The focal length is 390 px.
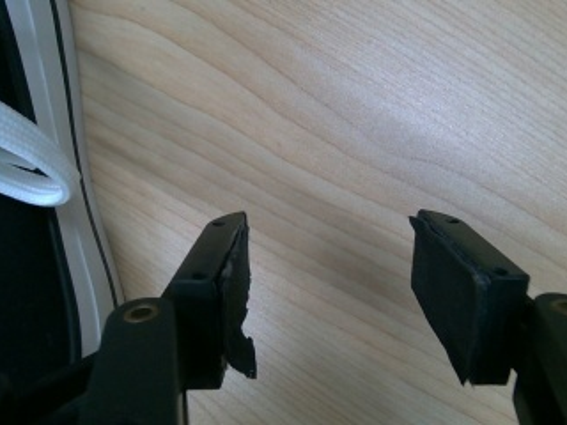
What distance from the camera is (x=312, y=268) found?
142 mm

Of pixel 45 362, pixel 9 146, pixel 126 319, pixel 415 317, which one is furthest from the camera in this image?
pixel 415 317

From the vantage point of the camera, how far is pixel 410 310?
0.14 m

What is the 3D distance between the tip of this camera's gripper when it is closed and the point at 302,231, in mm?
31

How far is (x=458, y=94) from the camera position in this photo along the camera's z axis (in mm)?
138

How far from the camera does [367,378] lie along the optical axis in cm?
13.9

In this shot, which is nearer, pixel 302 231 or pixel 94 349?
pixel 94 349

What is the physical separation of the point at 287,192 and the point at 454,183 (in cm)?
6.1

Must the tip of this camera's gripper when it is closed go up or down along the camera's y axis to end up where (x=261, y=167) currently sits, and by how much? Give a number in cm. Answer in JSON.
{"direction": "up", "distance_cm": 2.3}

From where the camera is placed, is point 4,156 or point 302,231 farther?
point 302,231

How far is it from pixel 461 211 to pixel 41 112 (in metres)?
0.14

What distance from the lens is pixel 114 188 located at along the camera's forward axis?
14.8cm

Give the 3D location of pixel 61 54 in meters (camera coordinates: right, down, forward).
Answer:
(-0.079, -0.056, 0.139)

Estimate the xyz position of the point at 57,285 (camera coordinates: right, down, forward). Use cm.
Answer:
(-6.5, 2.1, 11.4)

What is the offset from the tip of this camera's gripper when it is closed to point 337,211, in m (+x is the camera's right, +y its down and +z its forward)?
(0.006, -0.007, 0.029)

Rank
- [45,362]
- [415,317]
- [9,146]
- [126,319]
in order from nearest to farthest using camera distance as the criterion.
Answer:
[126,319]
[9,146]
[45,362]
[415,317]

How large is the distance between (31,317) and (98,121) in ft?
0.25

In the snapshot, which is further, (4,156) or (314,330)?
(314,330)

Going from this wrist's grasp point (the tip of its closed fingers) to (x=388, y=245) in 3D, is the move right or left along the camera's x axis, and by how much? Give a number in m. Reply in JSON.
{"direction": "right", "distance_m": 0.025}

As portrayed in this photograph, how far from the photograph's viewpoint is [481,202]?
0.450 ft

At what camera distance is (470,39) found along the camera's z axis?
0.454 feet

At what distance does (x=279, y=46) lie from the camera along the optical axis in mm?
144

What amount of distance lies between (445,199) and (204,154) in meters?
0.09

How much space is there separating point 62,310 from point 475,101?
15.3 cm

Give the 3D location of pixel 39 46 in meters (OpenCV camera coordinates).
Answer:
(-0.079, -0.054, 0.129)

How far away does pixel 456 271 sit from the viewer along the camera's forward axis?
0.244 ft

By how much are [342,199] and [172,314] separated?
8.8cm
